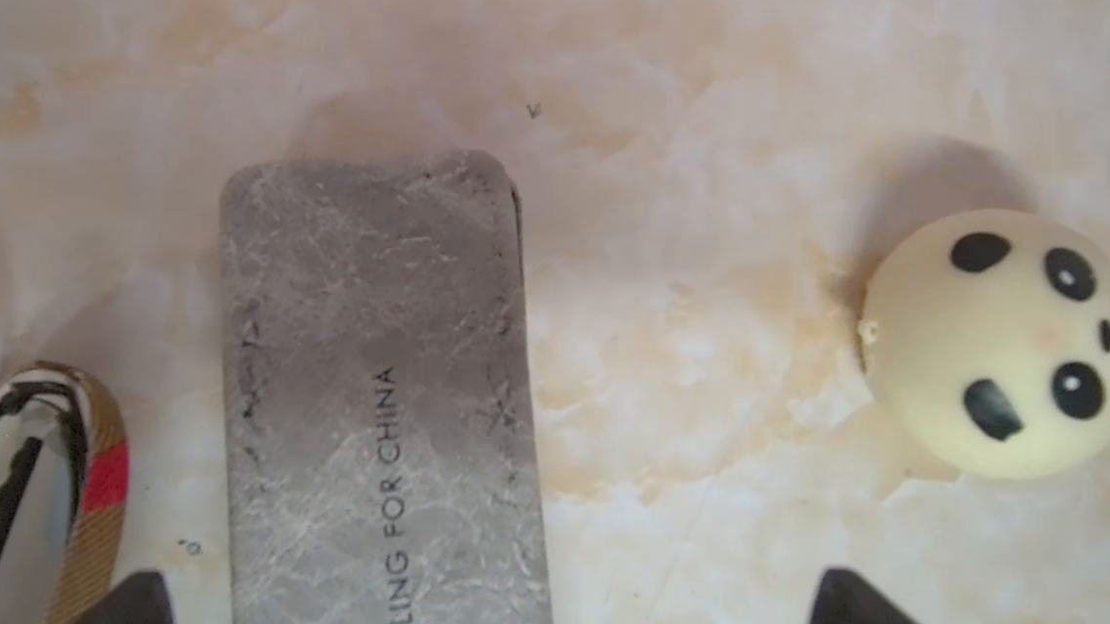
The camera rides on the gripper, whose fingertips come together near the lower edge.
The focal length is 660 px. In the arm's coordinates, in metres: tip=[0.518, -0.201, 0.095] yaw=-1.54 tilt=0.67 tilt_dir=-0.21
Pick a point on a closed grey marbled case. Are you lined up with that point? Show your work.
Closed grey marbled case: at (382, 467)
Spot straight below the gripper: (445, 527)
Gap right in the picture: about -0.013 m
Gap up in the picture: about 0.012 m
Picture right, in the arm's axes = (cos(yaw), sin(yaw)) = (cos(-1.54), sin(-1.54)) = (0.031, -1.000)
Picture up, in the arm's axes = (-sin(yaw), cos(yaw)) = (1.000, 0.031)
Move = gap right * picture right + gap up * picture up = -0.013 * (0.031, -1.000) + 0.012 * (1.000, 0.031) = (0.012, 0.013) m
New position = tip + move = (0.518, -0.201) + (0.012, 0.013) = (0.530, -0.188) m
Length of the move = sqrt(0.012^2 + 0.013^2) = 0.018 m
Lined up (within 0.02 m)? 0.018 < 0.02, so yes
